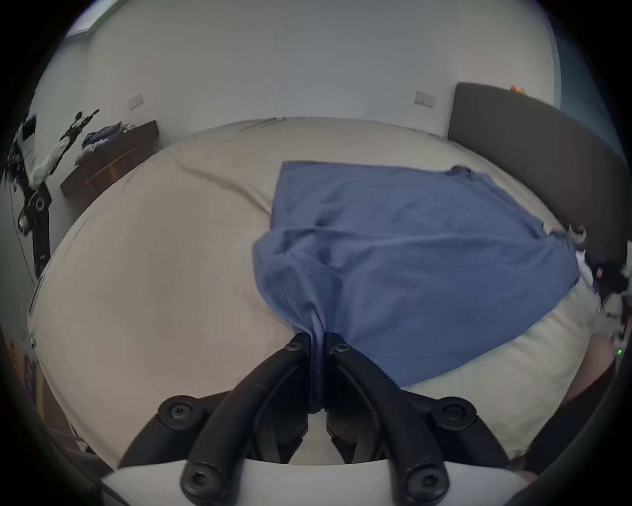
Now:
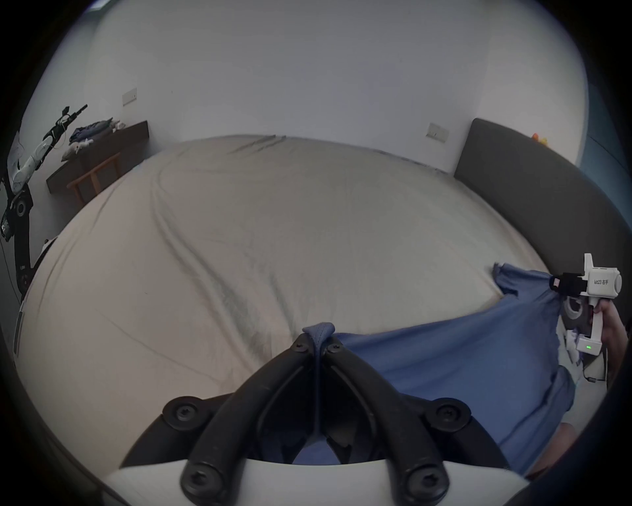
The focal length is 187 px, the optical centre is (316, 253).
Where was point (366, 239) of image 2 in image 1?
[356, 158]
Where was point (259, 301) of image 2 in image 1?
[274, 185]
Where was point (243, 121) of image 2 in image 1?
[245, 109]
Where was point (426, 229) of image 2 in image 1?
[410, 157]
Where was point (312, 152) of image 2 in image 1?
[310, 124]
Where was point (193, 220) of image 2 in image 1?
[216, 163]
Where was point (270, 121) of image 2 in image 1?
[269, 105]
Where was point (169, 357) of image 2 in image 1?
[197, 223]
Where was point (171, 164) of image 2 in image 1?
[187, 146]
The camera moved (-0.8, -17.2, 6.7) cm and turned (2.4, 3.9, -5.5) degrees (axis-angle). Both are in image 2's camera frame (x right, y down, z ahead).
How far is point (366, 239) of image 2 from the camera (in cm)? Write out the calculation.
Same point in image 1: (356, 158)
Lens distortion: too large to triangulate
Depth by eye ~ 34.8 cm
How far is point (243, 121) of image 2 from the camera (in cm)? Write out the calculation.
Same point in image 1: (245, 109)
Lens distortion: too large to triangulate
Depth by eye ~ 87.9 cm
